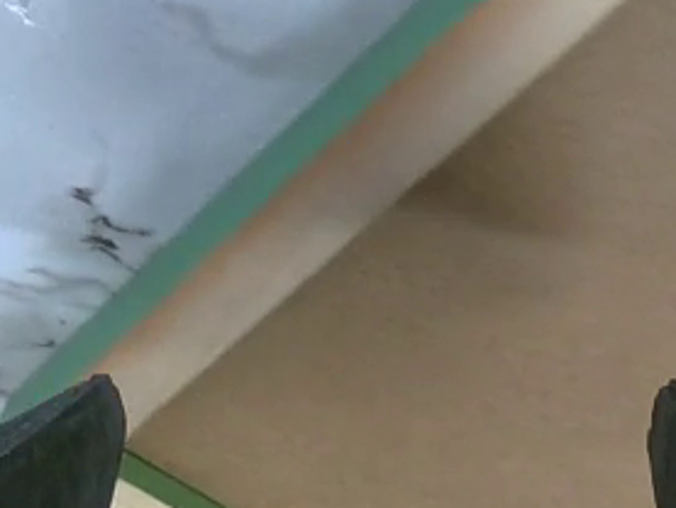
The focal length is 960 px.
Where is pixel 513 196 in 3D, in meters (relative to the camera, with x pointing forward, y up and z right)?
(0.174, 0.010, 0.032)

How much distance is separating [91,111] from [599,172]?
0.295 feet

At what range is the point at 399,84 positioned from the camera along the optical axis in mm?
150

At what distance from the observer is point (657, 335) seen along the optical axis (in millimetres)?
192

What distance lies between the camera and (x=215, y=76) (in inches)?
6.45

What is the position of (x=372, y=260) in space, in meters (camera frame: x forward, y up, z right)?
(0.178, -0.001, 0.007)

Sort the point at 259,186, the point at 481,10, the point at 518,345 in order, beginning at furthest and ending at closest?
1. the point at 518,345
2. the point at 259,186
3. the point at 481,10

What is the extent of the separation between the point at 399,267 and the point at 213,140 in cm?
4.1

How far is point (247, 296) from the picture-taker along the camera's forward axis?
6.61 inches

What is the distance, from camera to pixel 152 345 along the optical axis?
0.563ft

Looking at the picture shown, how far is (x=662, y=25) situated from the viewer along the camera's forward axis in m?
0.159

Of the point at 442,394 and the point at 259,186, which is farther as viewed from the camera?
the point at 442,394

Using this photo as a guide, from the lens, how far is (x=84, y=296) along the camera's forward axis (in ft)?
0.614

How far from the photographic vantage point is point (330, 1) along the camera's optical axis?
157 millimetres

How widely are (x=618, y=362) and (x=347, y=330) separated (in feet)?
0.190

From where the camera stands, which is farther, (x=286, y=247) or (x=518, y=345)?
(x=518, y=345)

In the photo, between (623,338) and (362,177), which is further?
(623,338)

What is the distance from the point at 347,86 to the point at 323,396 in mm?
66

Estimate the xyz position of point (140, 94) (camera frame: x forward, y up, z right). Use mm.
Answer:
(165, 27, -33)

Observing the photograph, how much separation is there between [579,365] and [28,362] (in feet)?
0.366

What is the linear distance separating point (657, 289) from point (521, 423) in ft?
0.136

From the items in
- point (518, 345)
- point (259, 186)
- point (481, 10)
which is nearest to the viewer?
point (481, 10)

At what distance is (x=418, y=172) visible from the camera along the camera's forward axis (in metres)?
0.157
